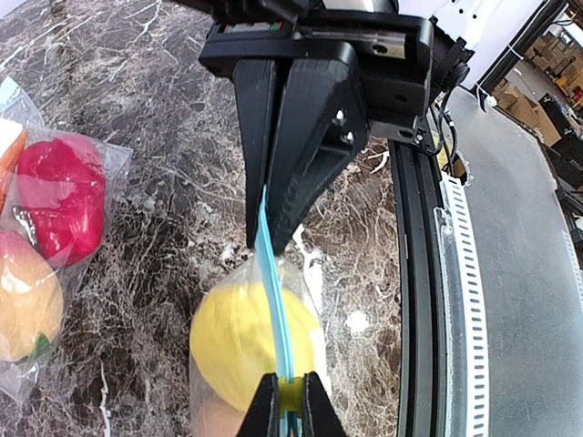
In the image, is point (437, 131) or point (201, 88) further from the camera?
point (437, 131)

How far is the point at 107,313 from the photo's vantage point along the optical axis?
0.200 metres

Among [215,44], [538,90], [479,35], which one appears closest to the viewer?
[215,44]

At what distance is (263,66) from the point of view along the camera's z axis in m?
0.112

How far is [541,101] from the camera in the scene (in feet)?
8.069

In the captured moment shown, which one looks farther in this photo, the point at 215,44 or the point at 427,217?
the point at 427,217

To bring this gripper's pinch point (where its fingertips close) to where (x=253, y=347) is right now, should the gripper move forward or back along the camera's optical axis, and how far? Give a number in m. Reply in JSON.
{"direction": "forward", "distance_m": 0.036}

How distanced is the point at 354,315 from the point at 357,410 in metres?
0.083

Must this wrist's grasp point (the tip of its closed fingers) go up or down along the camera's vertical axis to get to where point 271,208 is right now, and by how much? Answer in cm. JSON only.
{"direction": "up", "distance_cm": 5.9}

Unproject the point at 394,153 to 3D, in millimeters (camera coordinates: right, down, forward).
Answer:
(144, -86, 382)

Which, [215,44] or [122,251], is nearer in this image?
[215,44]

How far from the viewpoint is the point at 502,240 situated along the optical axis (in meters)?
0.371

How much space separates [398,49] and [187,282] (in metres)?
0.209

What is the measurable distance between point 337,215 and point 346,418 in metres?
0.188

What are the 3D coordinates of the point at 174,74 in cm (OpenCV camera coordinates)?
(-13.5, -18.0, 34.1)

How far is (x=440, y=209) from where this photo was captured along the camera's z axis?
35.2cm

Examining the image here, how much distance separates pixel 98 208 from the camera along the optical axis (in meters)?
0.187

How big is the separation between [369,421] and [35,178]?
30.0 centimetres

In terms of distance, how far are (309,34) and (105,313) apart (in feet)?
0.727

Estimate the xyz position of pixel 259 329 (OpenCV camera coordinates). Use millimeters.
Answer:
(-11, 48, 132)

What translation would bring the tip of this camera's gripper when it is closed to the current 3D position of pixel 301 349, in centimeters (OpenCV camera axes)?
(0.6, 0.2, 3.6)

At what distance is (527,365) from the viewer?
28.2cm

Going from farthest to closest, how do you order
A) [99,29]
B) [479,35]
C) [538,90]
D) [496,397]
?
[538,90], [99,29], [479,35], [496,397]

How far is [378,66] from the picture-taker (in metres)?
0.112

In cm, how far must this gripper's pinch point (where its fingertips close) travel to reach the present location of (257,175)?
7.7

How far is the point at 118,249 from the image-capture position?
0.226 metres

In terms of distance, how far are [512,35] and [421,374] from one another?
26.76 inches
